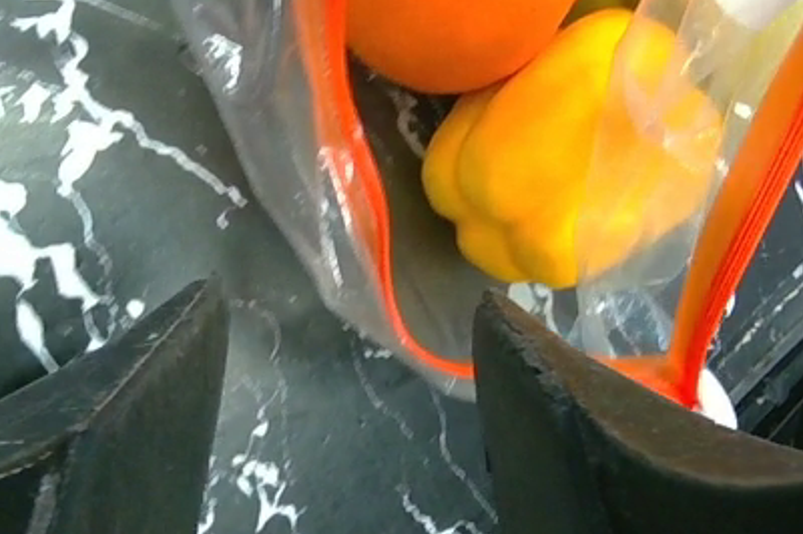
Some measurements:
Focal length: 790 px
<question>If this photo were rotated 180 degrees, which side would the yellow bell pepper @ (541, 161) be on, right or left?</question>
<answer>left</answer>
<question>In the camera view, is neither 'the gripper is left of the yellow bell pepper @ (541, 161)' nor 'the yellow bell pepper @ (541, 161) is right of the gripper' false?</question>
<answer>yes</answer>
